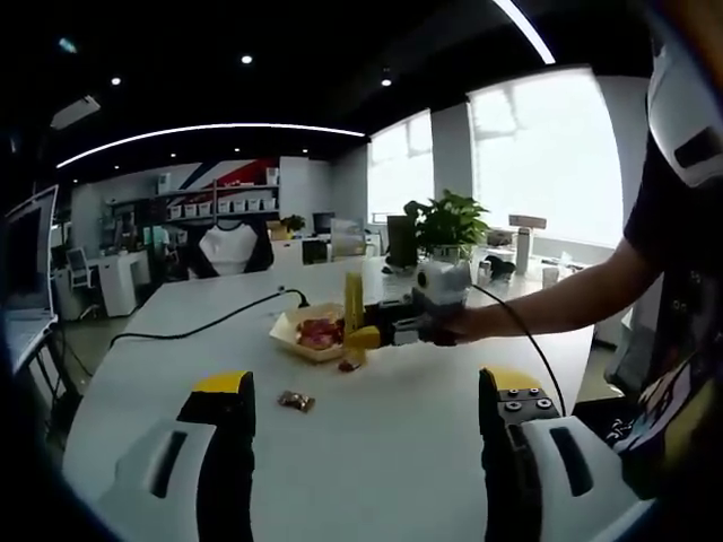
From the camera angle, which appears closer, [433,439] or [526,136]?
[433,439]

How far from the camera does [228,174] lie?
4197 millimetres

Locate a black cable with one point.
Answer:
[206, 326]

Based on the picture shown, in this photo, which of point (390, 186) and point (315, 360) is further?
point (390, 186)

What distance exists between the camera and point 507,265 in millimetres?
815

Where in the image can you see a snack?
(350, 364)

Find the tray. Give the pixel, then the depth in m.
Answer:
(296, 321), 0.492 m

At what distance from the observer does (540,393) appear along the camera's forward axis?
6.8 centimetres

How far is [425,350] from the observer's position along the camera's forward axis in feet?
1.313

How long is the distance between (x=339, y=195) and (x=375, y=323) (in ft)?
16.607

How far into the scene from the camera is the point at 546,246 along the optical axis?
1.843m

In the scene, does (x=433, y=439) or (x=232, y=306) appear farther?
(x=232, y=306)

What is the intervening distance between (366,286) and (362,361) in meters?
0.502

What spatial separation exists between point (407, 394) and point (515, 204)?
245.6cm

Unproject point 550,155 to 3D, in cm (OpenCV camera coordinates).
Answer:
(176.6, -109.8, 159.0)

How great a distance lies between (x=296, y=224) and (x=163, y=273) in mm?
2257

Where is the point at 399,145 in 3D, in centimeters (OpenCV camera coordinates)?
(49.7, -196.6, 339.8)

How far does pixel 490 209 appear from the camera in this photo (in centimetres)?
232.1

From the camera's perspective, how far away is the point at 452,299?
30.7 cm

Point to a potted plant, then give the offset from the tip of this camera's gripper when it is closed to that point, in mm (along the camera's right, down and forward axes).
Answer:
(447, 220), offset (315, -239, 758)

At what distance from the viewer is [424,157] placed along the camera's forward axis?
119.29 inches
